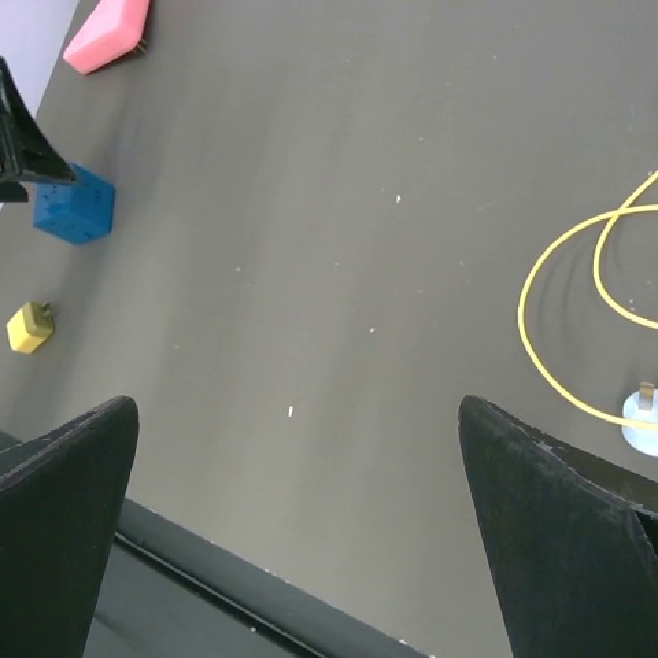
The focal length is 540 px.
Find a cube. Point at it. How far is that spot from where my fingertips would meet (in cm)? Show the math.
Where the fingertips would meet: pixel (297, 406), depth: about 14.9 cm
Cube: pixel (74, 213), depth: about 54.9 cm
Forward = object depth - fingertip depth = 54.9 - 14.9 = 40.0 cm
Right of the fingertips: about -23.9 cm
Down from the fingertips: about -14.4 cm
Distance = sqrt(forward^2 + right^2 + down^2) = sqrt(40.0^2 + (-23.9)^2 + (-14.4)^2) = 48.8 cm
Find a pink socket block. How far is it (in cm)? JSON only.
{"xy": [111, 33], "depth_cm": 61.7}
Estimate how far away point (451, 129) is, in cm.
41.0
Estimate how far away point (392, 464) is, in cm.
37.0
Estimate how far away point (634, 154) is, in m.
0.340
